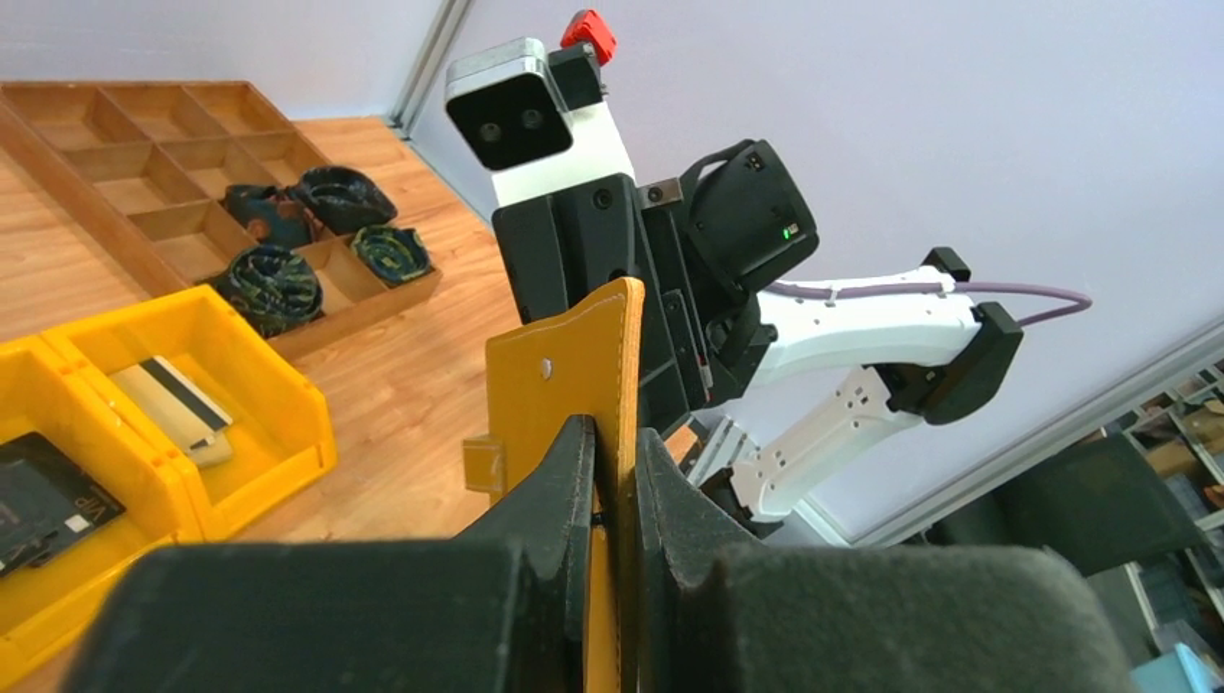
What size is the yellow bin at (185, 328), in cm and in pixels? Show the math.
Actual span ≈ 18.5 cm
Opposite edges: (135, 305), (287, 496)
Span in the image = √((287 - 135)² + (496 - 305)²) = 244 px
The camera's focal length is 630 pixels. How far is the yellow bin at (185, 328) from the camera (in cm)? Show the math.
Depth = focal length · actual span / span in the image = 630 · 18.5 / 244 = 47.8 cm
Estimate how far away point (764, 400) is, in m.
0.986
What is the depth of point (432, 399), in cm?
68.2
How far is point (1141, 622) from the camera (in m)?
4.003
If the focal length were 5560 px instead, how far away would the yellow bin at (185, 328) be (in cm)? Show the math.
Depth = focal length · actual span / span in the image = 5560 · 18.5 / 244 = 421.6 cm
